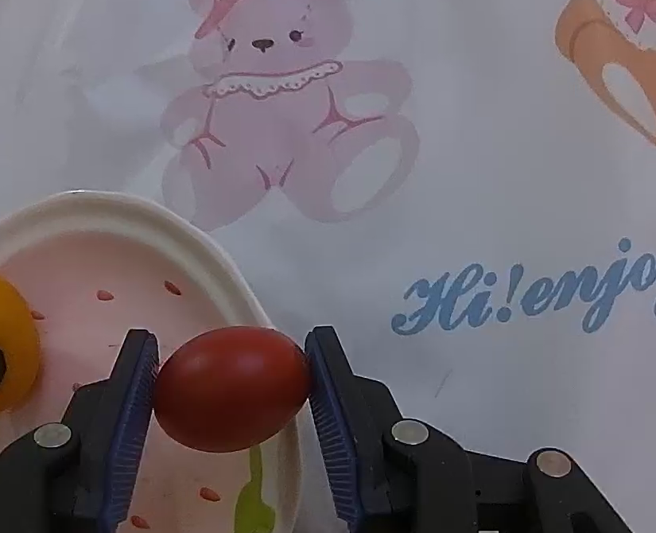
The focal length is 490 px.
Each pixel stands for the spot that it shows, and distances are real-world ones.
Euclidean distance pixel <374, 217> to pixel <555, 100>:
76mm
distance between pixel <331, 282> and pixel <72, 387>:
117mm
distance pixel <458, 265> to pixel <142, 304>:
117mm
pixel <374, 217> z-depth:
162mm
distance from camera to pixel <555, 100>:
148mm
